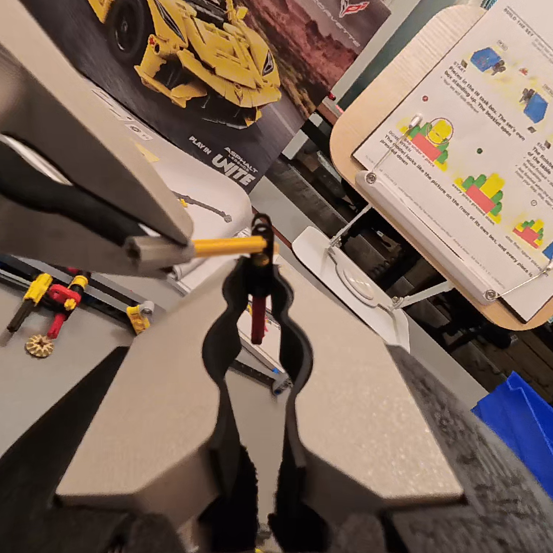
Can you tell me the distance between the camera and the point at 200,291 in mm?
116

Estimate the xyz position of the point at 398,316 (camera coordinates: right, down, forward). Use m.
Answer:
(0.193, 0.071, 0.649)

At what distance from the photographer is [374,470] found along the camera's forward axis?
6.5 centimetres

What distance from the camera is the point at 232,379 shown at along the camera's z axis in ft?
0.934

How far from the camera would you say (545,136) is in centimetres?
48.6

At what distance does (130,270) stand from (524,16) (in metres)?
0.574

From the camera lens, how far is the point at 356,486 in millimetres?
63

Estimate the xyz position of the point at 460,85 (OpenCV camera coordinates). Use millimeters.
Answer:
(207, -212, 488)

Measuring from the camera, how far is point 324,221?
3485 mm

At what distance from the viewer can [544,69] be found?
488mm

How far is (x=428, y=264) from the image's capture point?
10.224ft

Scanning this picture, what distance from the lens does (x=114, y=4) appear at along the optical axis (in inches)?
17.87

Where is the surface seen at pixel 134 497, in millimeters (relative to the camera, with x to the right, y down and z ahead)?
(-23, 35, 60)
